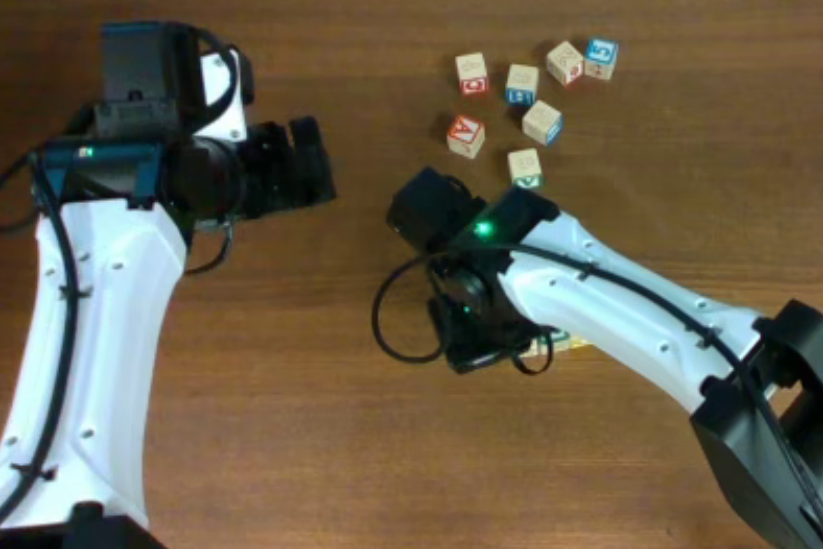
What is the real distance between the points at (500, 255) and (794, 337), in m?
0.203
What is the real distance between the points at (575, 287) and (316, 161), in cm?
25.2
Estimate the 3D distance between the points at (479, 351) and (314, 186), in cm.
19.2
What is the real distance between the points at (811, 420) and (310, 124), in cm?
42.5
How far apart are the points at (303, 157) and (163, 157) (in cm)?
19.7
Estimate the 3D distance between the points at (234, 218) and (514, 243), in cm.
22.9
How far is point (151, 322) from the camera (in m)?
0.505
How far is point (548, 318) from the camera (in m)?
0.623
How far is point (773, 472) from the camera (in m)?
0.493
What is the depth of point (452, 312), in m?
0.803
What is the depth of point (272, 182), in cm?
70.4
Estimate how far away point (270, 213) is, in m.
0.706
